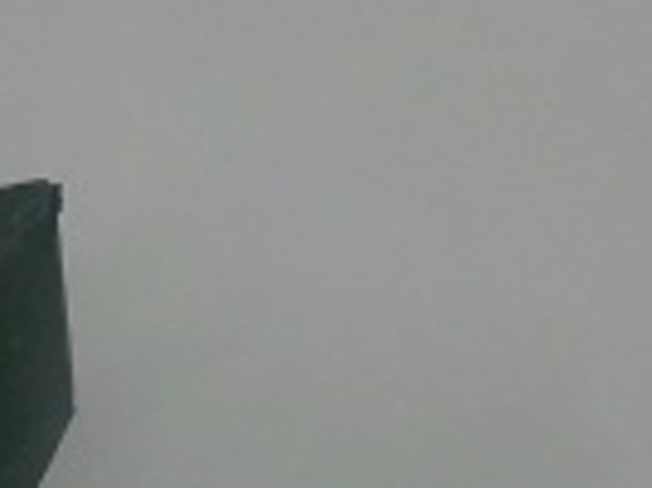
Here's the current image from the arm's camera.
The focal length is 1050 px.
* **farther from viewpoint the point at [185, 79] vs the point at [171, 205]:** the point at [185, 79]
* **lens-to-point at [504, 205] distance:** 236 millimetres
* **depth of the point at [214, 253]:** 216 millimetres
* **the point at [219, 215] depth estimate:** 225 millimetres
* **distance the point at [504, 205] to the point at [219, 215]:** 64 millimetres
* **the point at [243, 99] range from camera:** 255 millimetres
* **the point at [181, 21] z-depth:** 277 millimetres
